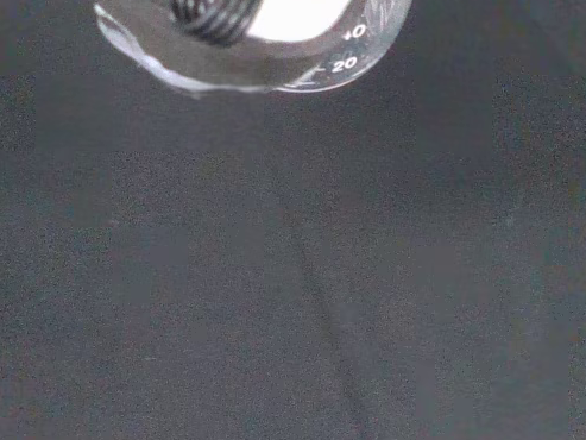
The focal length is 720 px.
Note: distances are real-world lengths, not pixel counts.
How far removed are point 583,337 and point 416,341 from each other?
87 mm

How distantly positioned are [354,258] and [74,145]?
0.530 ft

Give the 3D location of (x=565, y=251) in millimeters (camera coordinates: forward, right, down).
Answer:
(401, 147, 17)

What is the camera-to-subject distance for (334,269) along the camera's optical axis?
1.221ft

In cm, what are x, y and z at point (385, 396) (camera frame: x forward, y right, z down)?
(34.1, 4.3, 8.2)

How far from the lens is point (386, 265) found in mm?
378

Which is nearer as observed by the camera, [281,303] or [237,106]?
[281,303]

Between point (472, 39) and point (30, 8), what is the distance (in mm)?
279

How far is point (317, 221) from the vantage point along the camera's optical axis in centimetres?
38.6

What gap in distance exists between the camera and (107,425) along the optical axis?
31.4 cm

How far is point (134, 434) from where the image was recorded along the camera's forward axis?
12.37 inches

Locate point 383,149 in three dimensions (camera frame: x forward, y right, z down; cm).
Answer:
(41.9, 5.2, -4.1)

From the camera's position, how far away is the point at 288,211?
38.6 centimetres

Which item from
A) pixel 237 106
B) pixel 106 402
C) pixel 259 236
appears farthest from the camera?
pixel 237 106

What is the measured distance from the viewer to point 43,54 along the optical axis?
41.8 cm

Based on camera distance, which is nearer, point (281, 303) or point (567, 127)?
point (281, 303)

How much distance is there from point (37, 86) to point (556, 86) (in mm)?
317

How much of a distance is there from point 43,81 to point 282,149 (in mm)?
141

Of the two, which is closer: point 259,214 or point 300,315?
point 300,315

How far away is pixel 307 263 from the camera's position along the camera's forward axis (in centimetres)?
37.1

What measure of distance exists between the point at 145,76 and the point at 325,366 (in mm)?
198

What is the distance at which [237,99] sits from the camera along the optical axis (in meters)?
0.42

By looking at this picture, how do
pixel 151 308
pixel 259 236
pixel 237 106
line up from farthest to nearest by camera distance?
pixel 237 106 > pixel 259 236 > pixel 151 308
